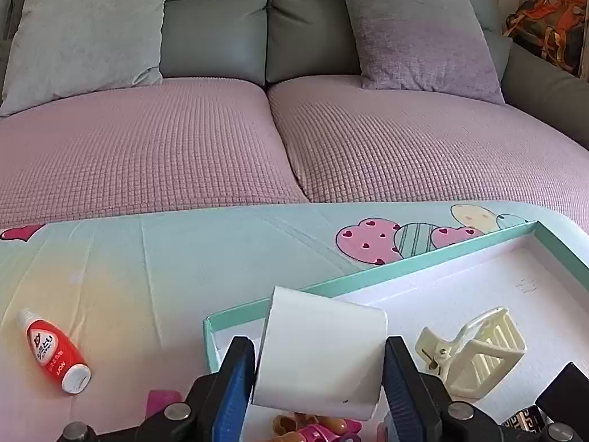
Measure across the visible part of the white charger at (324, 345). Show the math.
True size ≈ 4.0 cm
Endpoints: (310, 414), (334, 298)
Apparent size = √((334 − 310)² + (414 − 298)²) = 118 px
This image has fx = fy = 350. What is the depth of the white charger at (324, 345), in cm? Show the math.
Depth = focal length × true size ÷ apparent size = 350 × 4.0 ÷ 118 = 11.9 cm
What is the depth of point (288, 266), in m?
0.25
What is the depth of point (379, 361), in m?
0.11
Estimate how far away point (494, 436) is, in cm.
6.4
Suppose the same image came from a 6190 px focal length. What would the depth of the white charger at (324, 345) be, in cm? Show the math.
Depth = focal length × true size ÷ apparent size = 6190 × 4.0 ÷ 118 = 209.8 cm
